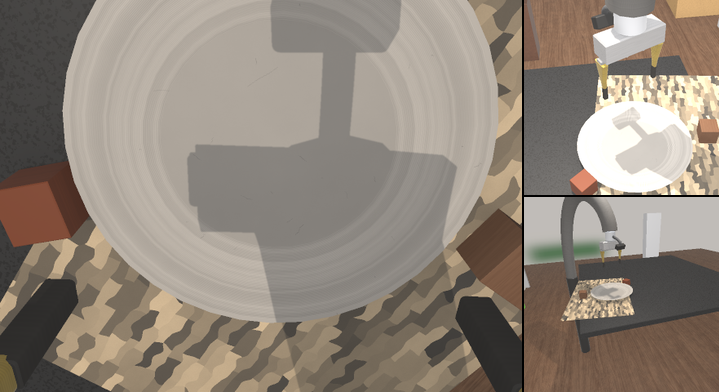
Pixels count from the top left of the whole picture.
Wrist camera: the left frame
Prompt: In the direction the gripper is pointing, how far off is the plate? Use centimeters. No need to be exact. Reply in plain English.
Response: 17 cm along the approach axis.

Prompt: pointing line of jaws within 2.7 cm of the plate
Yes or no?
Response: Yes.

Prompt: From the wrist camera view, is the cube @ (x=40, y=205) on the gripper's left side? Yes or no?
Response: Yes.

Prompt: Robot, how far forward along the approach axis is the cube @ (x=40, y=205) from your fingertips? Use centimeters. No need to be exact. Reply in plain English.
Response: Roughly 14 cm ahead of the tips.

